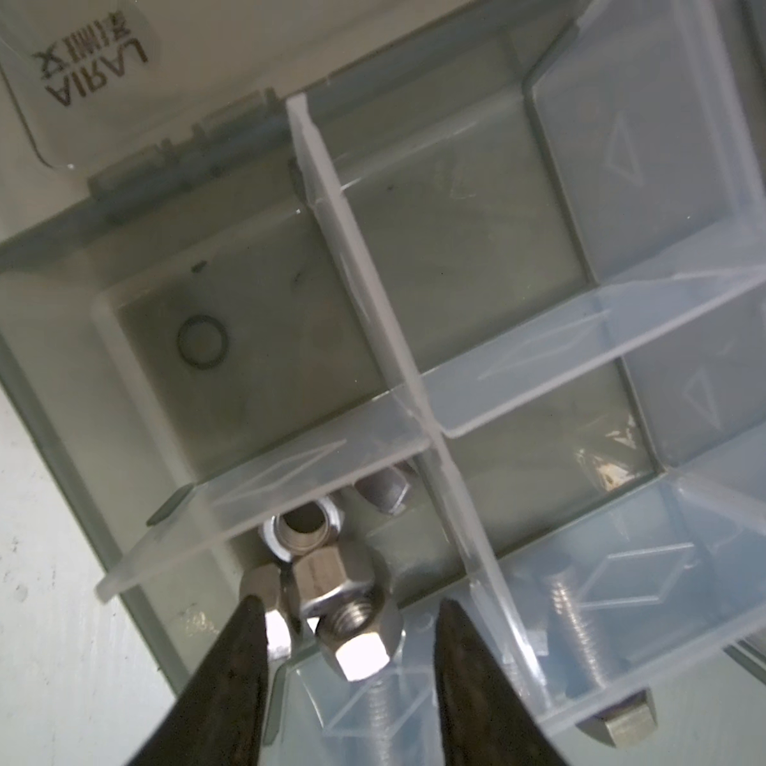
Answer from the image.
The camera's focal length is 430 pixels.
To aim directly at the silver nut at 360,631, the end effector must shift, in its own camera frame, down.
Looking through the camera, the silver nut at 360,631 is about 5 in away.
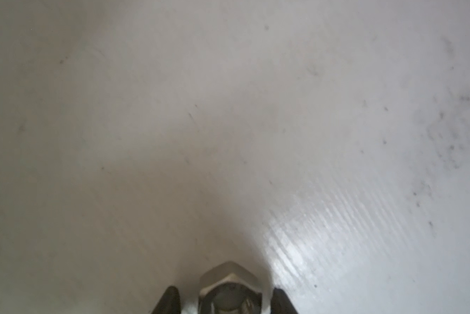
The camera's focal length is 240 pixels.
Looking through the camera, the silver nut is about 4 in away.
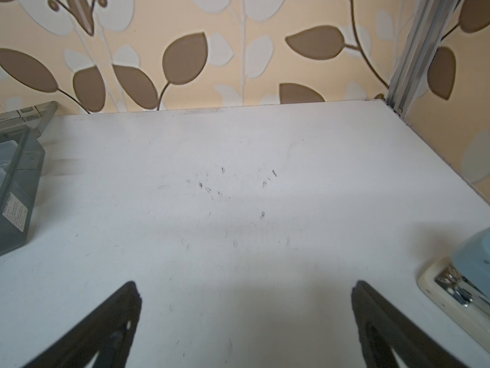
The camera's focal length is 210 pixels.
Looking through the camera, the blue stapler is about 5 in away.
